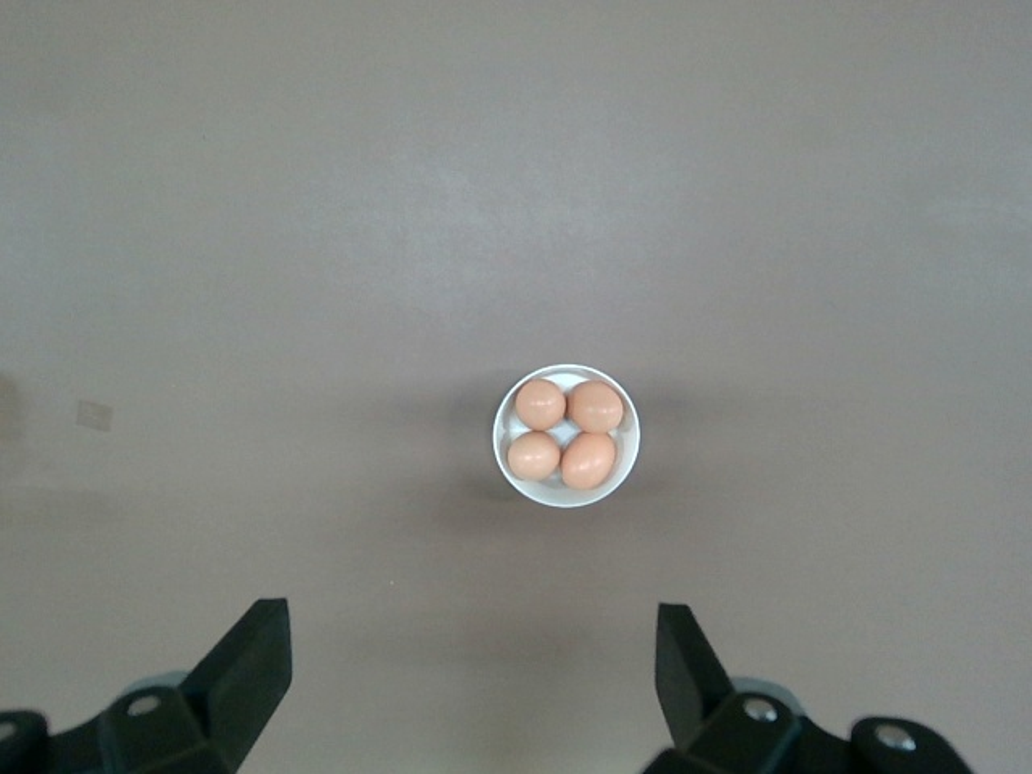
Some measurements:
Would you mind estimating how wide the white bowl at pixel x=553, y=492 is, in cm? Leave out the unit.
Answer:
12.1
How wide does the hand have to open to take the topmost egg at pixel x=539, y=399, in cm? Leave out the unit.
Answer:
4.0
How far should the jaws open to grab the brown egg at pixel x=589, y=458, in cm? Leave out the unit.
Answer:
4.2
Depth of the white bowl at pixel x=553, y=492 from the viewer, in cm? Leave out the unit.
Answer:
52.7
